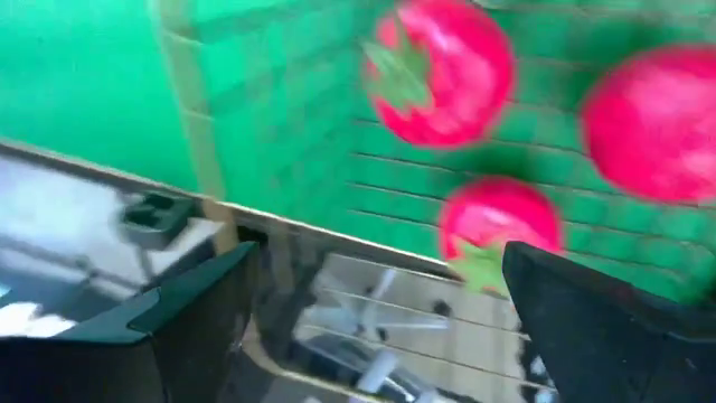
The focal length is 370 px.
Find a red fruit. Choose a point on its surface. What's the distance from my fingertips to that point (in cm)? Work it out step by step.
Where the fingertips would meet: pixel (392, 264), depth ≈ 10.9 cm
Red fruit: pixel (441, 62), depth ≈ 17.1 cm
Forward = object depth − fingertip depth = 17.1 − 10.9 = 6.2 cm
Right of the fingertips ≈ 2.9 cm
Down from the fingertips ≈ -8.5 cm
Total distance = √(forward² + right² + down²) = √(6.2² + 2.9² + (-8.5)²) = 10.9 cm
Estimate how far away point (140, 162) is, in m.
0.331
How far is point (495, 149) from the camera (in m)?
0.239
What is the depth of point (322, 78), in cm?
24.2
